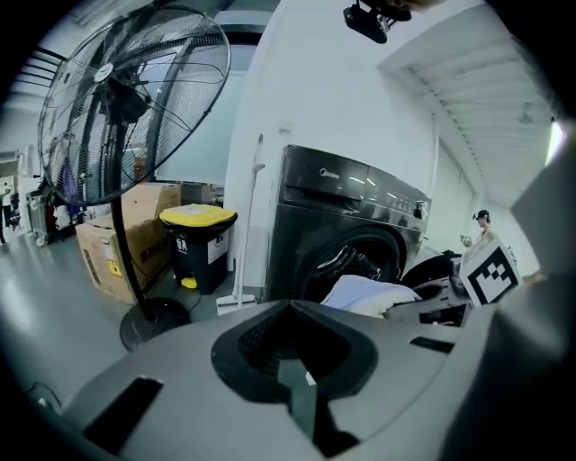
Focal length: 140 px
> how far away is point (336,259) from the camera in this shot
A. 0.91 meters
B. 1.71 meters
A. 0.91 meters
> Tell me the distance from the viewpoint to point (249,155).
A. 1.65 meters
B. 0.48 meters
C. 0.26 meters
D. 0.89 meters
D. 0.89 meters
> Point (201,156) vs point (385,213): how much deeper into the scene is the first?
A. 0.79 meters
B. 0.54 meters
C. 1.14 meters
A. 0.79 meters
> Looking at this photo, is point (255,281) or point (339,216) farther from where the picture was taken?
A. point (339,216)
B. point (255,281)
B. point (255,281)
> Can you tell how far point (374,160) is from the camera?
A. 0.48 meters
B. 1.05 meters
B. 1.05 meters
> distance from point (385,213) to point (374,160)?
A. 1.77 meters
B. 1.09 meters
B. 1.09 meters
